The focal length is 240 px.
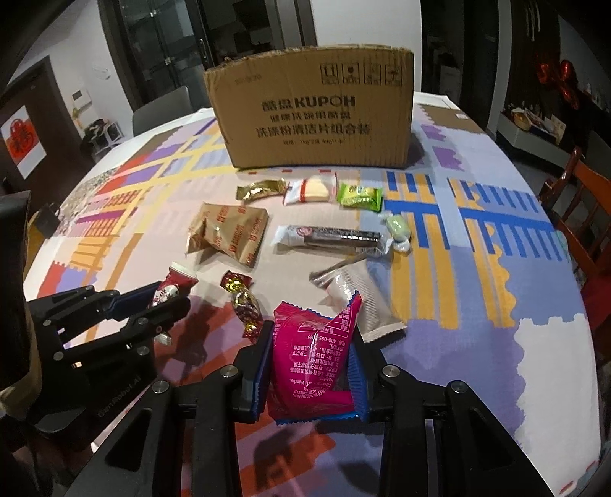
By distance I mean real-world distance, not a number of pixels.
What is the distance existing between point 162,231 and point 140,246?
0.124 ft

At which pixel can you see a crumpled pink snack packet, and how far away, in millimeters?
(309, 359), 88 millimeters

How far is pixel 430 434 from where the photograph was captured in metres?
0.104

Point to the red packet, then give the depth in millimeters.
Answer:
[179, 281], 158 millimeters

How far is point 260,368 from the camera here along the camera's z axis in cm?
7.8

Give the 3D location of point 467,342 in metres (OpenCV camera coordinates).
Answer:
(0.118, 0.059, 0.139)

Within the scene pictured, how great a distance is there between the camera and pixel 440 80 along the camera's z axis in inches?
82.21

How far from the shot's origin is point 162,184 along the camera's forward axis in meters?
0.337

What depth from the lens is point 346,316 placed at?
0.098 metres

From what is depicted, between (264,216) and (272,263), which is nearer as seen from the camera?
(272,263)

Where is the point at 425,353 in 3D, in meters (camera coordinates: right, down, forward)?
(0.082, 0.063, 0.142)

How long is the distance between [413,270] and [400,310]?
0.128 feet

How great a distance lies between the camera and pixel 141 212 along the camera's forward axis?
0.300 metres

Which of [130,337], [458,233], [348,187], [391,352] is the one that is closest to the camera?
[130,337]

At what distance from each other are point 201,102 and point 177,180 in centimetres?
163.5

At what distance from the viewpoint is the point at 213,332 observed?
0.174 meters

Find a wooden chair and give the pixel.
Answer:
(584, 199)

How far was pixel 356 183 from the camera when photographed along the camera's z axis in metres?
0.254

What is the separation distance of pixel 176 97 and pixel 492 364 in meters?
1.175

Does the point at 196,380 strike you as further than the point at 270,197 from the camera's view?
No
